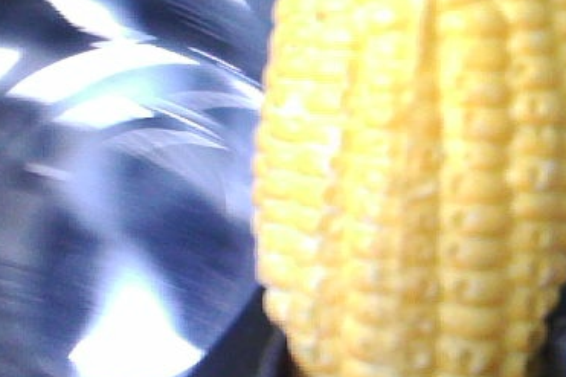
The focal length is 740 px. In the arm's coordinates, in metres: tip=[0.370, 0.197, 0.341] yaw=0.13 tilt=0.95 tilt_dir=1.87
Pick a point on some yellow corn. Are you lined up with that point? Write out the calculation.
Yellow corn: pixel (437, 106)
Going straight down, the gripper lands at: (393, 307)
Offset right in the image ≈ 0.016 m
Offset up in the image ≈ 0.006 m
Image right, in the arm's axes = (cos(yaw), sin(yaw)) = (cos(0.13), sin(0.13)) = (0.992, 0.130)
Image up, in the arm's axes = (-sin(yaw), cos(yaw)) = (-0.130, 0.992)
Move = offset right * image right + offset up * image up = 0.016 * (0.992, 0.130) + 0.006 * (-0.130, 0.992) = (0.015, 0.008) m
New position = tip + move = (0.370, 0.197) + (0.015, 0.008) = (0.385, 0.205) m
Length of the move = sqrt(0.015^2 + 0.008^2) = 0.017 m
Lined up (within 0.02 m)? 0.017 < 0.02, so yes
